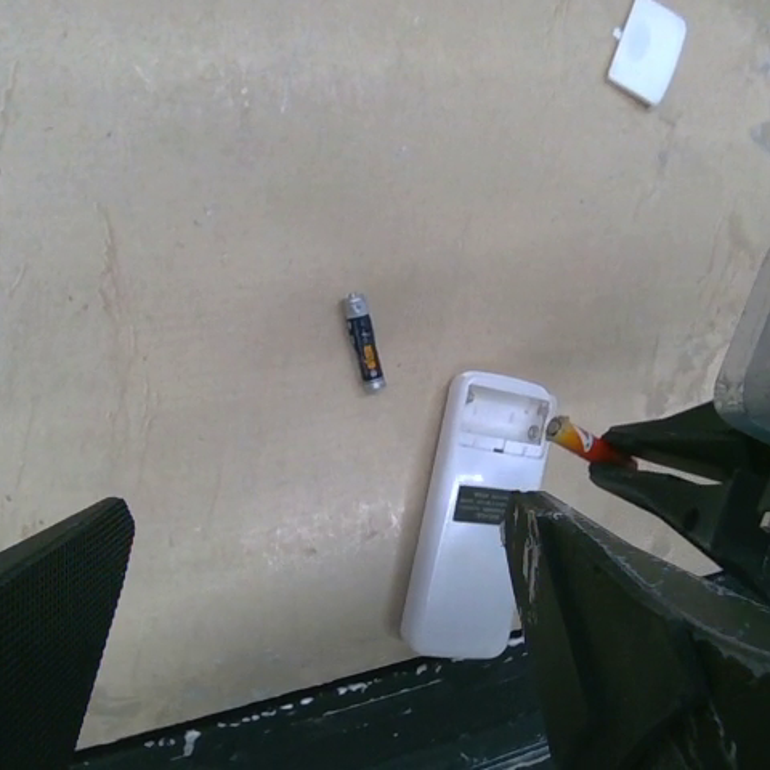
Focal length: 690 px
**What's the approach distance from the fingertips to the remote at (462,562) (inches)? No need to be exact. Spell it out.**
Three inches.

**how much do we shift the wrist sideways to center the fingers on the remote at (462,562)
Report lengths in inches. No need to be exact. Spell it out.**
Two inches right.

